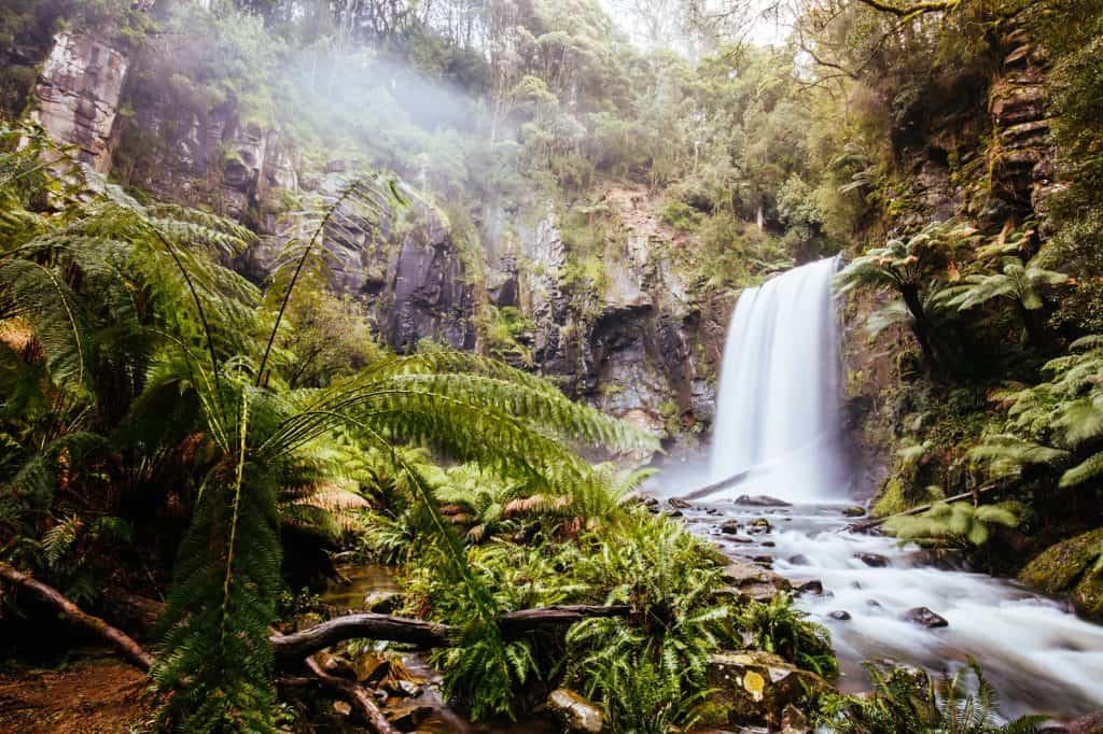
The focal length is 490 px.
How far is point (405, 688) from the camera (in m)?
2.248
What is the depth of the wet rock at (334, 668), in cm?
211.3
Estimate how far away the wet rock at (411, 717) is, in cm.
202.5
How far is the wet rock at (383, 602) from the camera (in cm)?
327.3
